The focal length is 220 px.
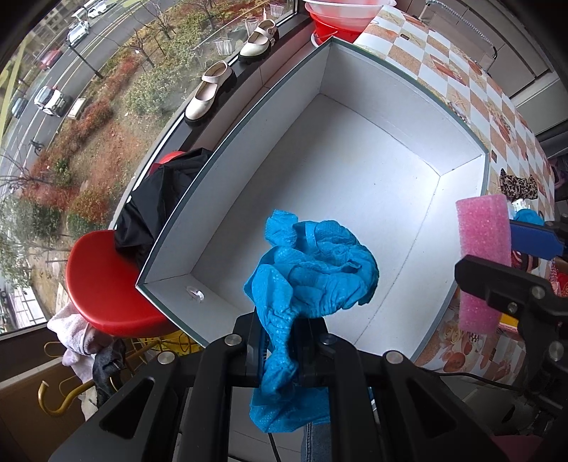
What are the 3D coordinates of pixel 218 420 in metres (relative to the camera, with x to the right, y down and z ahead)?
(-0.015, 0.046, 0.041)

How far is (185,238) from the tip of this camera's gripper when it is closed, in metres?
0.090

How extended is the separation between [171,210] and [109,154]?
1.800m

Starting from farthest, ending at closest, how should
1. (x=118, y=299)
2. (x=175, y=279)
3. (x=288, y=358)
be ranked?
(x=118, y=299)
(x=175, y=279)
(x=288, y=358)

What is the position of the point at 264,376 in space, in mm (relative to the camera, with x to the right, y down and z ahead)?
(-5, 46, 64)

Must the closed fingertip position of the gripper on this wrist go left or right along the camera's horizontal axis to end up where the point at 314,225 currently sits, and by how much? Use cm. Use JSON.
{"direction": "right", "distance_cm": 1.9}

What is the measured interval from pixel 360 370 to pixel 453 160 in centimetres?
26.2

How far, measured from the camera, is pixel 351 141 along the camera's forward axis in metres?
0.229

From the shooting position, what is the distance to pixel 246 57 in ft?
1.931

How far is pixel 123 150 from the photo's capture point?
1.391m

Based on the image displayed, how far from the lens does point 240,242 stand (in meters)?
0.226

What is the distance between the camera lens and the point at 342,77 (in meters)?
0.187

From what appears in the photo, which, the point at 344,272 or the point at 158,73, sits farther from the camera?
the point at 158,73

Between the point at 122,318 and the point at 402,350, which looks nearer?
the point at 402,350

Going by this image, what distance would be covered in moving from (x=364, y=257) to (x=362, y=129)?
0.676 ft

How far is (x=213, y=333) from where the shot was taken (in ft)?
0.475

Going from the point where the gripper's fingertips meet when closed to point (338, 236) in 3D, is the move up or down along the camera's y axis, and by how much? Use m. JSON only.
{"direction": "up", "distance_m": 0.038}

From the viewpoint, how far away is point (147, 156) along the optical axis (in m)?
0.613

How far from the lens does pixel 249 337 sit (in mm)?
78

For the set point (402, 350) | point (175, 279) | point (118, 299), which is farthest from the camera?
point (118, 299)

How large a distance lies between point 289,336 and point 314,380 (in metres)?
0.020

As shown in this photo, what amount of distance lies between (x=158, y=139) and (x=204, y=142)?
0.564 ft

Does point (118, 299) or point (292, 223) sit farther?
point (118, 299)

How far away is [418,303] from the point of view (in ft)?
0.523

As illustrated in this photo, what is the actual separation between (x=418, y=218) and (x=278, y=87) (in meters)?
0.212

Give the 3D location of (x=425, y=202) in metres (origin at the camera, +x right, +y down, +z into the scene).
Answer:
(0.185, -0.051, 0.226)

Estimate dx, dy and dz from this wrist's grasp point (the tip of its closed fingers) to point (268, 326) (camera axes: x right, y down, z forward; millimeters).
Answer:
(-3, -5, -57)
